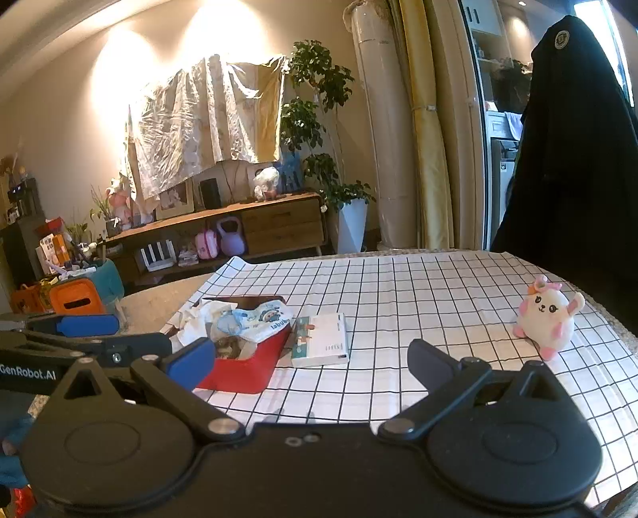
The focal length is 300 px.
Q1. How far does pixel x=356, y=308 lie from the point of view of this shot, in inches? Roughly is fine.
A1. 22 in.

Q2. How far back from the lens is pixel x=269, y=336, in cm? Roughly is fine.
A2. 40 cm.

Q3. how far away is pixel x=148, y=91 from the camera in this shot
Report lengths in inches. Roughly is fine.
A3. 64 in.

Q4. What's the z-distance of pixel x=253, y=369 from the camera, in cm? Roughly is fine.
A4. 38 cm.

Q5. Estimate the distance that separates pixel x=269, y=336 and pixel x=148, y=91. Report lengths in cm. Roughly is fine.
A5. 220 cm.

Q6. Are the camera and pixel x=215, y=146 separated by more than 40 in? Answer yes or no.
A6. Yes.

